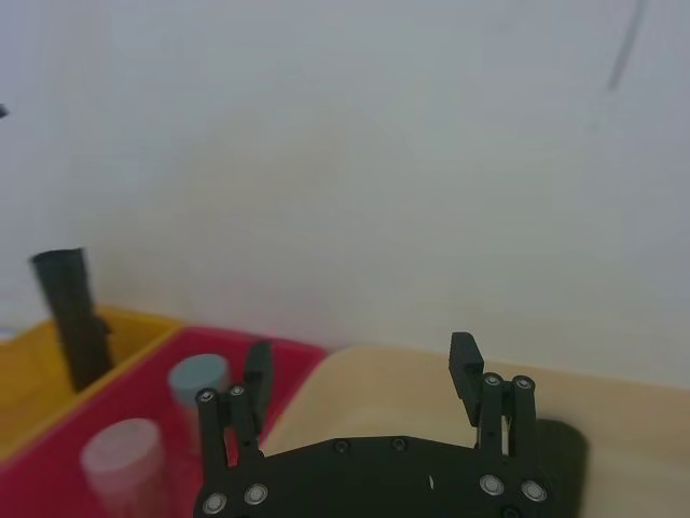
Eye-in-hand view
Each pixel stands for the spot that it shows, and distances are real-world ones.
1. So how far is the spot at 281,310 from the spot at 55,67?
13.0 inches
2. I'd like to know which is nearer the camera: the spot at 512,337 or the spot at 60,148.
the spot at 512,337
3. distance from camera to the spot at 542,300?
13.9 inches
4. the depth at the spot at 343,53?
12.9 inches
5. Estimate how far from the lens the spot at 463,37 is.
11.7 inches
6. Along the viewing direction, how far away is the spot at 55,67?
16.5 inches
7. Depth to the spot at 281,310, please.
17.6 inches
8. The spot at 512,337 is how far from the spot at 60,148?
20.0 inches
